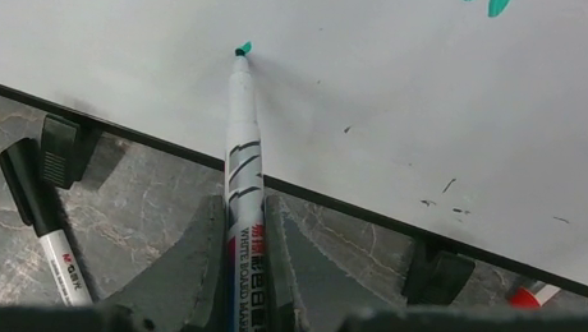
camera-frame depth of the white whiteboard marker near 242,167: approx. 14.3 cm
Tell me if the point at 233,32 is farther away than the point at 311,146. no
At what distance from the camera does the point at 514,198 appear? approx. 19.6 cm
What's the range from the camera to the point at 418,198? approx. 20.5 cm
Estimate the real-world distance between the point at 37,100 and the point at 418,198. approx. 14.9 cm
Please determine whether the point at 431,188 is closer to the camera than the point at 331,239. yes
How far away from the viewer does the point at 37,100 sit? approx. 20.7 cm
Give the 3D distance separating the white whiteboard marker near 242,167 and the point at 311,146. approx. 5.9 cm
